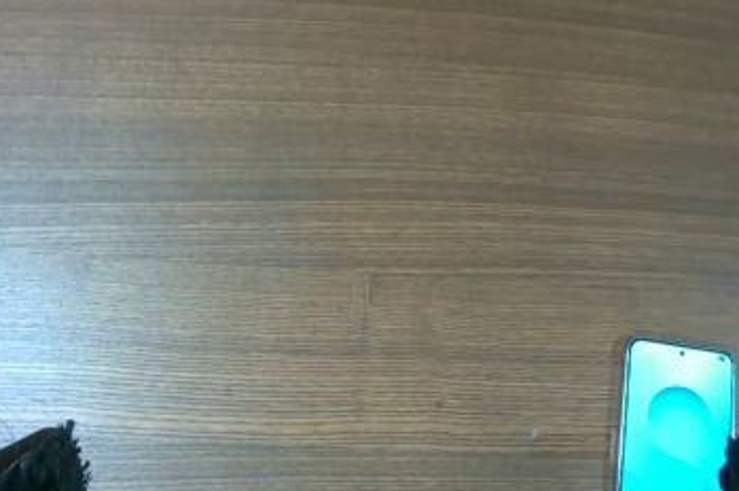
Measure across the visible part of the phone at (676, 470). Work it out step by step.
Real size: about 6.3 cm
Edges: (618, 469), (717, 472)
Size in the image = sqrt((717 - 618)^2 + (472 - 469)^2) = 99 px
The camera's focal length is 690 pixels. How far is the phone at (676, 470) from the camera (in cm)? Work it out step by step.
Distance = focal length * real size / size in the image = 690 * 6.3 / 99 = 43.9 cm
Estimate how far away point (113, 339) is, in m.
0.396
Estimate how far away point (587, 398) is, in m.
0.421
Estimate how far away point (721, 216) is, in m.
0.465
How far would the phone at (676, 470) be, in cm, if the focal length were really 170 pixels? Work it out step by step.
Distance = focal length * real size / size in the image = 170 * 6.3 / 99 = 10.8 cm
